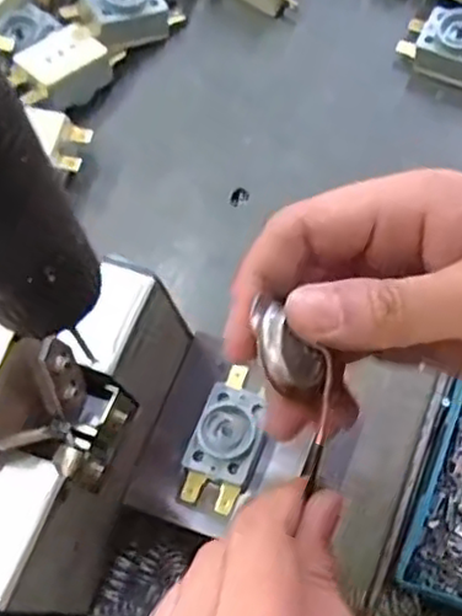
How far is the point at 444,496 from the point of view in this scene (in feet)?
1.03

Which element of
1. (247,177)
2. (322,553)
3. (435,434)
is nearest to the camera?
(322,553)

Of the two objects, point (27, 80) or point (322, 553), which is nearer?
point (322, 553)

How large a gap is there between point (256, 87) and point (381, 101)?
0.212ft

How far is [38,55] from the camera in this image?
0.39 metres

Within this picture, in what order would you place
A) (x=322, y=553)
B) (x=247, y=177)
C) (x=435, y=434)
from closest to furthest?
(x=322, y=553) → (x=435, y=434) → (x=247, y=177)

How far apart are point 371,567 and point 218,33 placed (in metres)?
0.29

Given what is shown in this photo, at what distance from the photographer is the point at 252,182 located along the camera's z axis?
37.8 cm

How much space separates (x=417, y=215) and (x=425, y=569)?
17.1 centimetres

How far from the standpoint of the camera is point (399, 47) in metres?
0.39

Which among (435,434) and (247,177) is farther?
(247,177)

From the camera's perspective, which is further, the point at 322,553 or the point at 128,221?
the point at 128,221

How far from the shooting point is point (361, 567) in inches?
11.50

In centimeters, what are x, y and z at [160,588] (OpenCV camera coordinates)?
(-2.9, 11.6, 29.1)

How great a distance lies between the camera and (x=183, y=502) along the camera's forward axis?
0.29 metres

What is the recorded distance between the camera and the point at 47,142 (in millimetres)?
379

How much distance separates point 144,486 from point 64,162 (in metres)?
0.16

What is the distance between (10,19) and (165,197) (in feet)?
0.37

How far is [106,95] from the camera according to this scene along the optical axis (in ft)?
1.35

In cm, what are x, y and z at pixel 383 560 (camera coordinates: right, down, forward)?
(6.6, 11.0, 29.7)

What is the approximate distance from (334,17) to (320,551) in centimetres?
30.4

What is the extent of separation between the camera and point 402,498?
31.0 cm

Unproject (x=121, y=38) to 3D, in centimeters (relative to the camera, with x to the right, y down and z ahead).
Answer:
(-5.1, -13.1, 40.5)
